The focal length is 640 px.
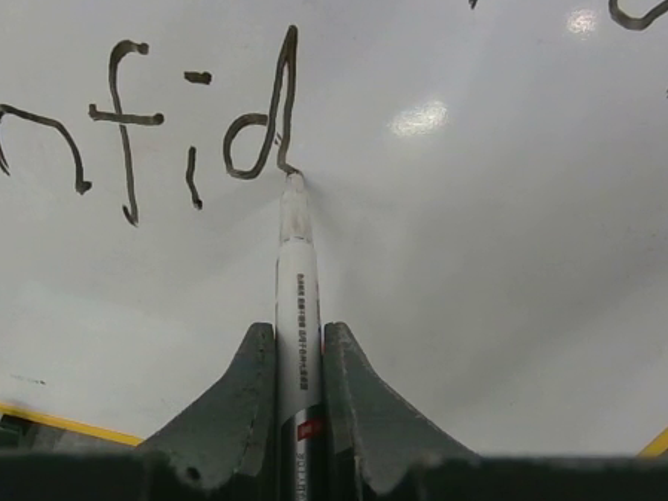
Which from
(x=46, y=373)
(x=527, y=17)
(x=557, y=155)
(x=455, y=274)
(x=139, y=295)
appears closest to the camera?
(x=527, y=17)

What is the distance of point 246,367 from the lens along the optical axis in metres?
0.11

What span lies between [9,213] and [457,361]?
6.15 inches

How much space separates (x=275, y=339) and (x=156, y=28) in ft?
0.27

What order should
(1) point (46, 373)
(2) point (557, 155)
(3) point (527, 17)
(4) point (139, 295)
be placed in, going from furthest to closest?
(1) point (46, 373) > (4) point (139, 295) > (2) point (557, 155) > (3) point (527, 17)

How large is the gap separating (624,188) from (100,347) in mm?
185

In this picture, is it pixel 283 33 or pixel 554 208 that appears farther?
pixel 554 208

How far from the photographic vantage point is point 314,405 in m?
0.09

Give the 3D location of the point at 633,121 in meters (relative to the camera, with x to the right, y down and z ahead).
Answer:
(0.072, -0.031, 0.158)

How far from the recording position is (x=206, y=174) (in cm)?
18.2

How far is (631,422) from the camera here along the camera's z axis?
23.5 centimetres

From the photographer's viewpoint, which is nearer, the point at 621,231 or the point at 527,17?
the point at 527,17

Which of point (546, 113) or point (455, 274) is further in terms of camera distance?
point (455, 274)

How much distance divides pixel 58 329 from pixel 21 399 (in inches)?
2.22

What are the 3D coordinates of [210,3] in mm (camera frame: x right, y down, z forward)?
(-29, -58, 150)

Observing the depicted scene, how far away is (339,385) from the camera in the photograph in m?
0.10

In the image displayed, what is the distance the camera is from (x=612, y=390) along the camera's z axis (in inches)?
8.85

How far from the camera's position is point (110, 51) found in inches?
6.30

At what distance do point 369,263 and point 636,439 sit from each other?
0.422 ft

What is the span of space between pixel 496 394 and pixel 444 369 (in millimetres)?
23

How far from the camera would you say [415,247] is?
192 millimetres

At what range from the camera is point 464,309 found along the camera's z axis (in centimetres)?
20.7

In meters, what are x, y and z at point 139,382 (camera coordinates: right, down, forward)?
(-0.078, 0.053, 0.252)
